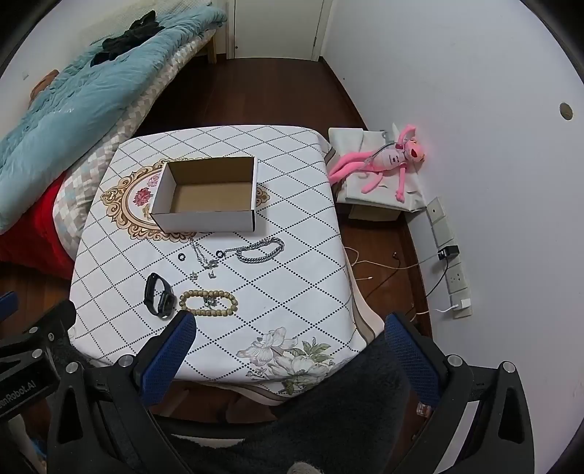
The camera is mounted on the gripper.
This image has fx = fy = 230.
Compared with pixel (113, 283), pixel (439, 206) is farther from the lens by 13.8 in.
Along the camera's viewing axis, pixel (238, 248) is 15.0 in out.
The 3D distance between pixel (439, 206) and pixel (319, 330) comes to 25.7 in.
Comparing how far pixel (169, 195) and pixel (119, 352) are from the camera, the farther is pixel (169, 195).
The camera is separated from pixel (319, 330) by 13.4 in.
